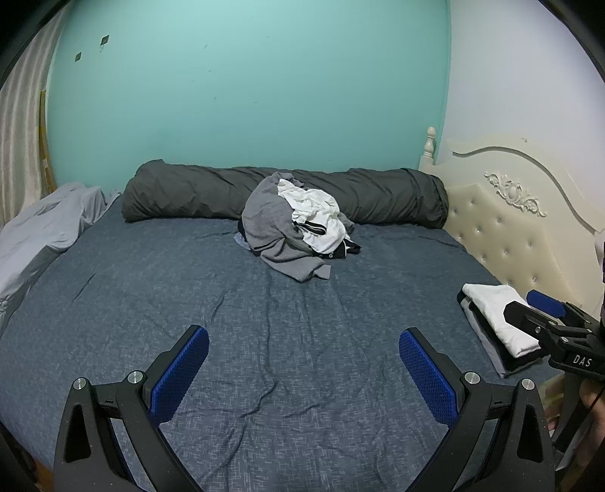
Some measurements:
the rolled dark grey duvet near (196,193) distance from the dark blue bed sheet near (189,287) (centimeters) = 51.8
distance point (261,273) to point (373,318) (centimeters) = 39.0
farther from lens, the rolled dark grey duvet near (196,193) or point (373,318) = rolled dark grey duvet near (196,193)
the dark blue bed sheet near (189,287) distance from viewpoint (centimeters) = 66.2
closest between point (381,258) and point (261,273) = point (261,273)
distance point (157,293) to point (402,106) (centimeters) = 151.6
